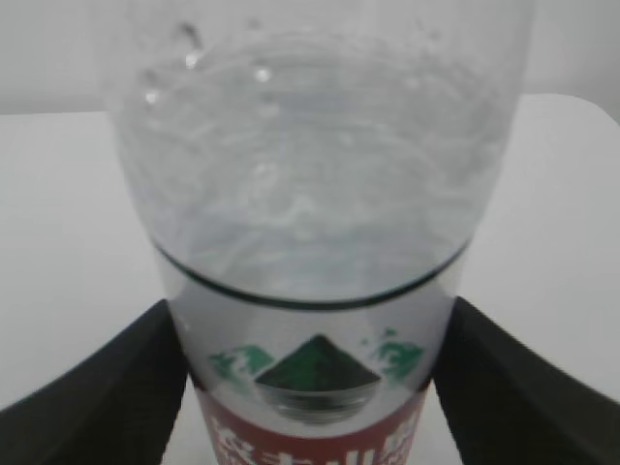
> checking depth order, point <265, 33> or point <24, 172> nearer the camera?
point <24, 172>
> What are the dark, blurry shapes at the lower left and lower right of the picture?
They look like the fingers of my gripper, one on each side.
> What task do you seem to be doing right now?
I seem to be gripping or handling a clear plastic bottle over a white surface.
> Depth comparison between point <375, 17> and the bottle at pixel <310, 408>: which is farther?
point <375, 17>
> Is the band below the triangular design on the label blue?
No, the band below the triangular design is red with white characters on it.
> Which of point <516, 356> and point <507, 32> is at the greater distance from the camera?
point <507, 32>
